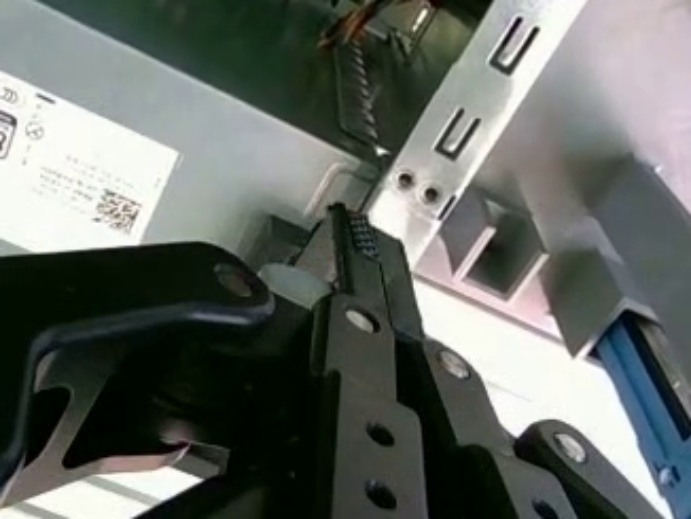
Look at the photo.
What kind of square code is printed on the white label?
A QR-style code
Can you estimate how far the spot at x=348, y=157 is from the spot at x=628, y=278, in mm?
217
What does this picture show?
A black robotic gripper reaches toward the metal parts of what looks like an open computer case, with a labelled grey metal box on the left and a blue part on the right.
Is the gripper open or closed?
Closed, or nearly so
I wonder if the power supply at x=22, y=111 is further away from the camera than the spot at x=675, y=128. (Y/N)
N.
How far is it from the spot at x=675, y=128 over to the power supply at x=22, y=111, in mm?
274
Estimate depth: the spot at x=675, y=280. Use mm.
301
